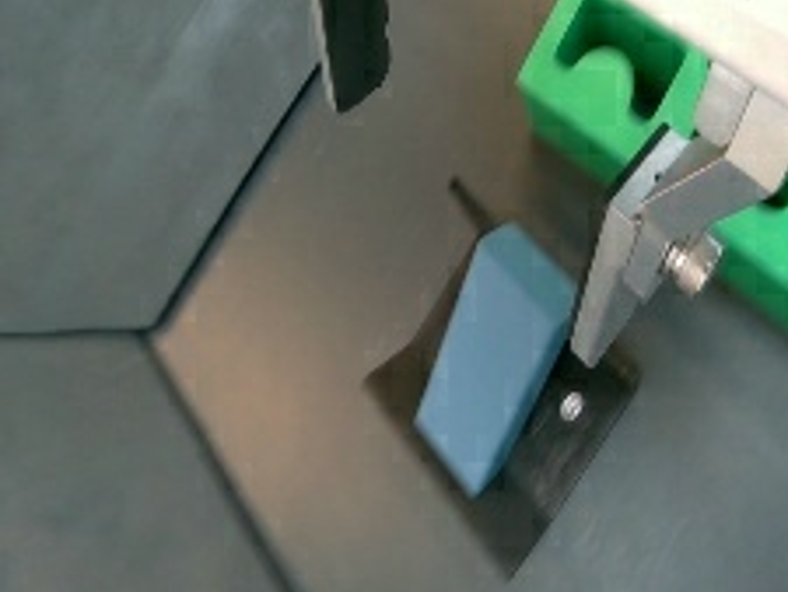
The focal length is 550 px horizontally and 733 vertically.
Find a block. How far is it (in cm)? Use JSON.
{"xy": [509, 327], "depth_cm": 26.0}
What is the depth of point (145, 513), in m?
0.363
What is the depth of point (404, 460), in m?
0.352
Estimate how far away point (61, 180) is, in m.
0.391
